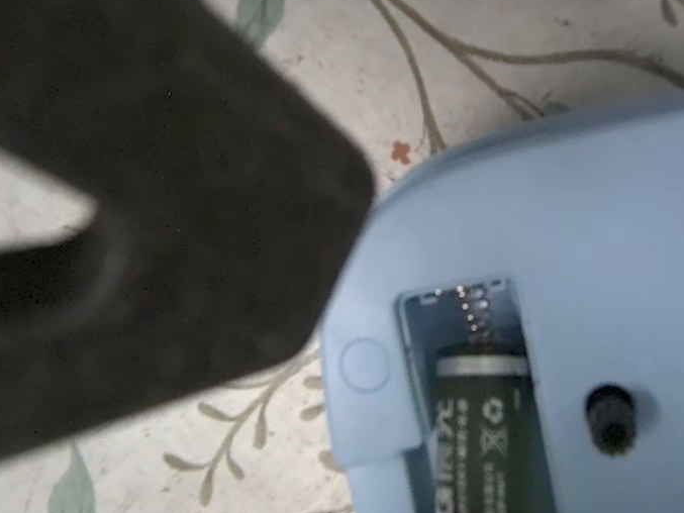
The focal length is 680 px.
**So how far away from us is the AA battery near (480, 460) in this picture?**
3.6 inches

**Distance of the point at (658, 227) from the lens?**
3.0 inches

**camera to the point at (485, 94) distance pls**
4.8 inches

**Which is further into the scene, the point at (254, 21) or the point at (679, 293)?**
the point at (254, 21)

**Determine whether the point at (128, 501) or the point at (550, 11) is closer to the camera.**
the point at (550, 11)

